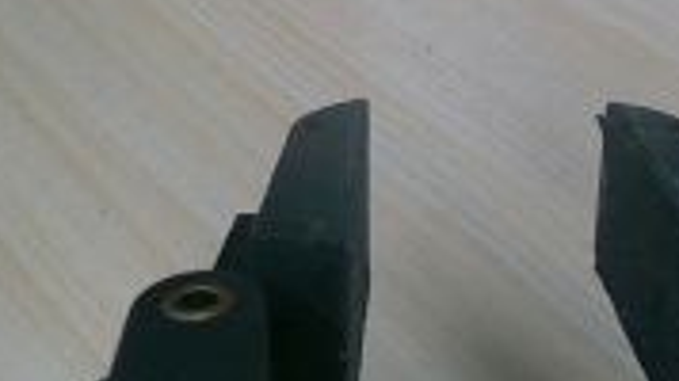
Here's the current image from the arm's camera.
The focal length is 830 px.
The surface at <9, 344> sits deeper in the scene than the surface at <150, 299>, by 8.3 centimeters.
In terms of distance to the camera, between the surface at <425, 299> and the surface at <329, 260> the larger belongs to the surface at <425, 299>.
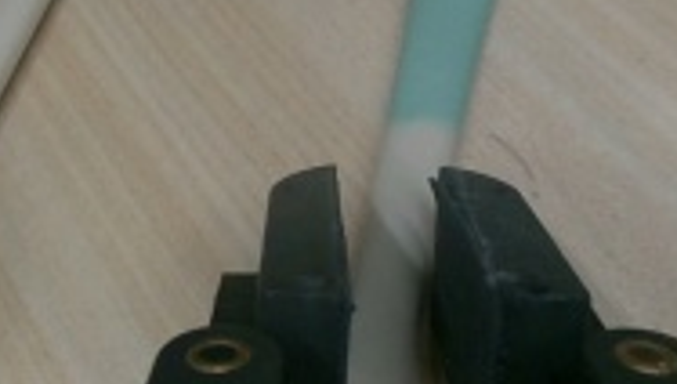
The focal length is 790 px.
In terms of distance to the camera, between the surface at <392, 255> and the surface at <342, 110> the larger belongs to the surface at <342, 110>.
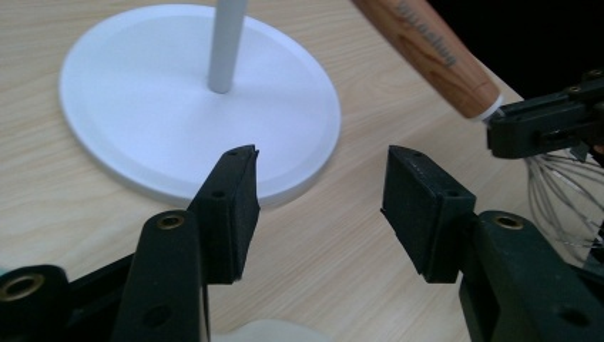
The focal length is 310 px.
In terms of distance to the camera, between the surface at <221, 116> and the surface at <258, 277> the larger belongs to the surface at <221, 116>.
